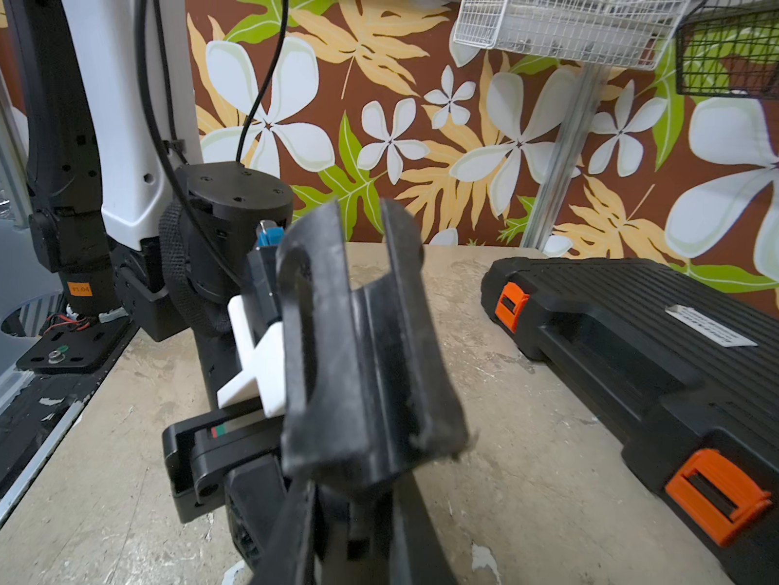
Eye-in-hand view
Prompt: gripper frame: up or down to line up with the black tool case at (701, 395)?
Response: Down

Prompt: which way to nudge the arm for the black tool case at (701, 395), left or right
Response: Right

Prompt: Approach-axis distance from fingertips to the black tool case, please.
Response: 5.1 inches

